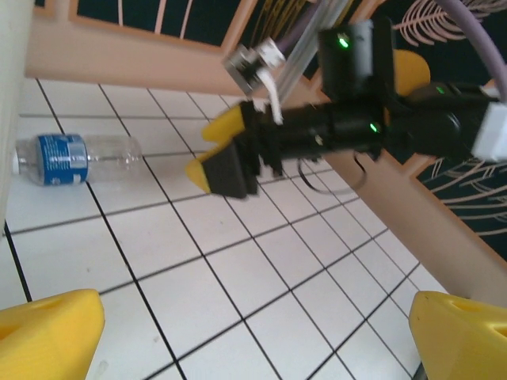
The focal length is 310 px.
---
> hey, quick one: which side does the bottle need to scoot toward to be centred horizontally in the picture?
Right
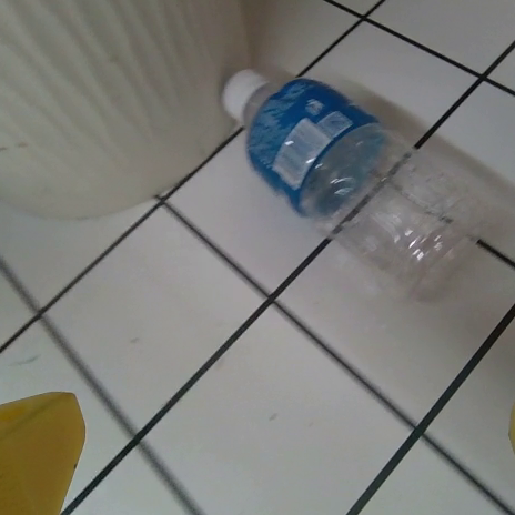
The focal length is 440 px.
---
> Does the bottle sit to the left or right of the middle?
Right
